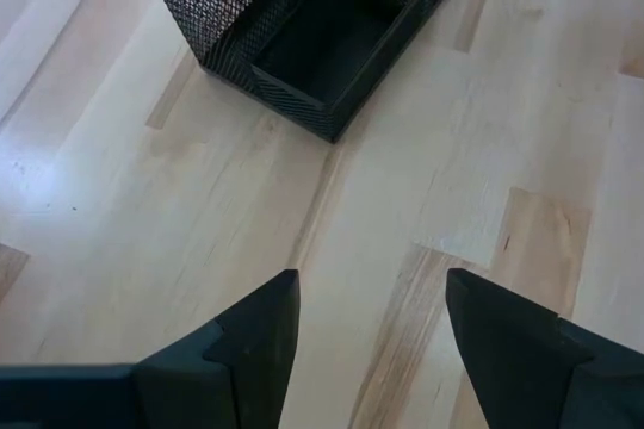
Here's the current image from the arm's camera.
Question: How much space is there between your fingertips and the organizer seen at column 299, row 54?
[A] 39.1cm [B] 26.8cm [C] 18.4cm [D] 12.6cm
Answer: C

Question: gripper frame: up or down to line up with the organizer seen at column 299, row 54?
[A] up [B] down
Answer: A

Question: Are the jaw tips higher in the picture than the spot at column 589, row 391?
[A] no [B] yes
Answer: B

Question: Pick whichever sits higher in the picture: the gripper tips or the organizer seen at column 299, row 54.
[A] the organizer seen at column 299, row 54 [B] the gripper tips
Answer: A

